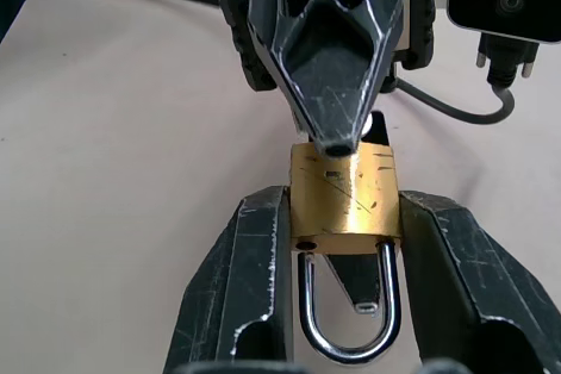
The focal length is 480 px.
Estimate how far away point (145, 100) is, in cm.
25.1
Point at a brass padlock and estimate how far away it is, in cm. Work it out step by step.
Pixel: (344, 198)
Opposite edges: (291, 199), (398, 197)
Span in pixels = sqrt((398 - 291)^2 + (199 - 197)^2) = 107 px
Actual span ≈ 2.3 cm
Depth = focal length * actual span / span in pixels = 480 * 2.3 / 107 = 10.3 cm
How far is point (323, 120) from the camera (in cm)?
8.4
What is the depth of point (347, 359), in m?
0.094
